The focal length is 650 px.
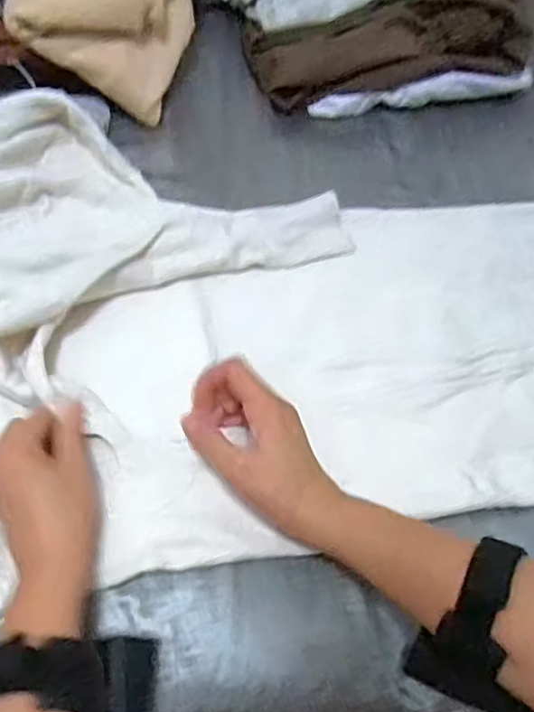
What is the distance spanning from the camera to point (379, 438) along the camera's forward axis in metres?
0.491

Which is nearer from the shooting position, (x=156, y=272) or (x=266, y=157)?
(x=156, y=272)

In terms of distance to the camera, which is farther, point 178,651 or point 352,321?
point 352,321

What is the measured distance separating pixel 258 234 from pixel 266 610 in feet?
0.991

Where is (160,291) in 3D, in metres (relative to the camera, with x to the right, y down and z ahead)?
(-0.088, -0.053, 0.530)

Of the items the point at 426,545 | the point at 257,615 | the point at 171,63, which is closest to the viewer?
the point at 426,545

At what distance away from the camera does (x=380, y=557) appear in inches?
15.20

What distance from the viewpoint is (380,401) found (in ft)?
1.646

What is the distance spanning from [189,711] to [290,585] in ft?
0.324

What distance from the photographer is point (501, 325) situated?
549mm

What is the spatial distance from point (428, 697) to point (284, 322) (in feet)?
0.926

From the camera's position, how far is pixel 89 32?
22.78 inches

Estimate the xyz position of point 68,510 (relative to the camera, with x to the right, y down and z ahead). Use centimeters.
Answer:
(-11.9, 9.2, 38.2)

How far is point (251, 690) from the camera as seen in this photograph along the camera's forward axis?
408mm

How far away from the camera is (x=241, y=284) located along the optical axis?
544mm

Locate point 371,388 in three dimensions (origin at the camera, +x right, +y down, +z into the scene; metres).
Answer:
(0.080, 0.025, 0.508)

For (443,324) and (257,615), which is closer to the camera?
(257,615)

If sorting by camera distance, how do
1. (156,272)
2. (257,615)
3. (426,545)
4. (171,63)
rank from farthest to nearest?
(171,63) > (156,272) > (257,615) > (426,545)

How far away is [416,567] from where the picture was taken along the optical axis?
0.380 metres

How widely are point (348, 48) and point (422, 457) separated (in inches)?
17.37

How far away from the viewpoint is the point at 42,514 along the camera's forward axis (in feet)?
1.215

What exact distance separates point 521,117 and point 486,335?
0.975 feet

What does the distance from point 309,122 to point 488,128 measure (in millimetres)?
187
